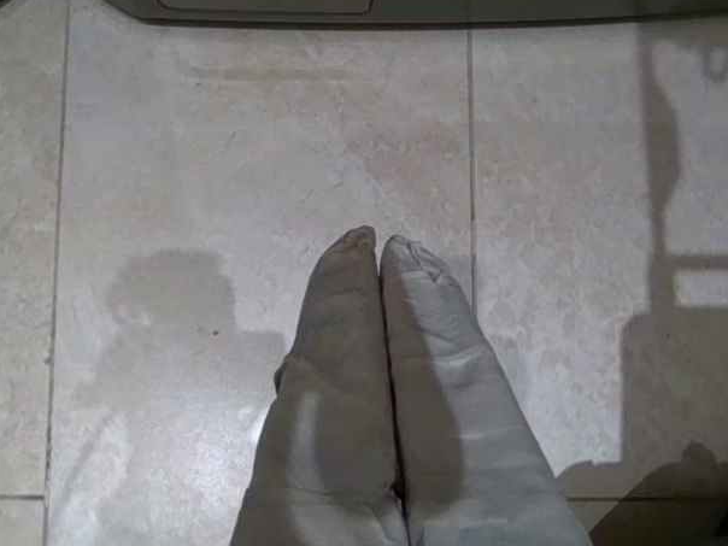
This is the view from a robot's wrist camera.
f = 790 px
What's the distance to the spot at pixel (674, 311) from the camera position? Use cm.
65.4 cm.

How far do you reckon the spot at pixel (637, 293) is from the spot at pixel (82, 488)? Use cm.
46.6 cm.

Measure the spot at pixel (412, 151) to the spot at pixel (33, 207), straight line. Use cm.
31.1 cm.

Give the depth of the spot at pixel (33, 207) relative to the camera. Use cm.
62.8 cm.

camera to the spot at pixel (623, 448) distance pls
Use cm.
63.5 cm.

I need to know if the spot at pixel (82, 488) is closer than 130 cm to the camera. Answer yes or no.
Yes.

How far is the spot at pixel (637, 293) from where the picture was taken? Use cm.
65.4 cm.

